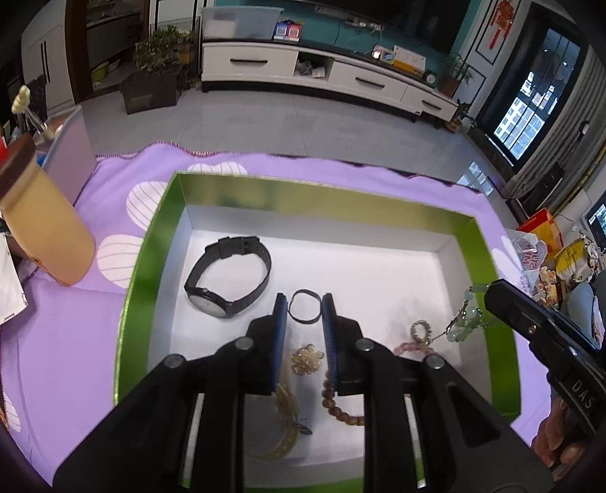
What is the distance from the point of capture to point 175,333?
151 millimetres

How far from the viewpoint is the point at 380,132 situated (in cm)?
137.4

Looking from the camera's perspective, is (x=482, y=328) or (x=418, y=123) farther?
(x=418, y=123)

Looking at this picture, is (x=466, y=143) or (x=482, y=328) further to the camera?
(x=466, y=143)

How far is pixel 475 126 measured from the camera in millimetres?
1913

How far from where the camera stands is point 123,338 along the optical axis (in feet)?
0.269

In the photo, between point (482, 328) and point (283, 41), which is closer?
point (482, 328)

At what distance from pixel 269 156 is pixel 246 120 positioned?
1.036 meters

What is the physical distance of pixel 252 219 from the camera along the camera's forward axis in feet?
0.622

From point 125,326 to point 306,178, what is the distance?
0.240 meters

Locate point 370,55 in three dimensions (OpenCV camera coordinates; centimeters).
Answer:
(53.8, -146.7, 135.0)

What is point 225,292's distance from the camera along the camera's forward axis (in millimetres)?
179

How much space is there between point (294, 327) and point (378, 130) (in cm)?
153.4

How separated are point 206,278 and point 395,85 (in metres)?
1.820

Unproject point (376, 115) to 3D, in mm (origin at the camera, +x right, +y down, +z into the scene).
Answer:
(560, -954, 1525)

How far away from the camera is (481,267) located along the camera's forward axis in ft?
0.583

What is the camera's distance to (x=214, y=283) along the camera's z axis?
0.180 metres

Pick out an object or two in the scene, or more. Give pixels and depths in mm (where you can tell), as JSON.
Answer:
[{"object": "brown cap", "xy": [15, 165]}, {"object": "black watch", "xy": [227, 281], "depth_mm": 184}, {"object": "green-walled box", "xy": [152, 243], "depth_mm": 119}, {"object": "grey container", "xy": [72, 148]}, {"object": "thin black ring", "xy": [305, 312]}]
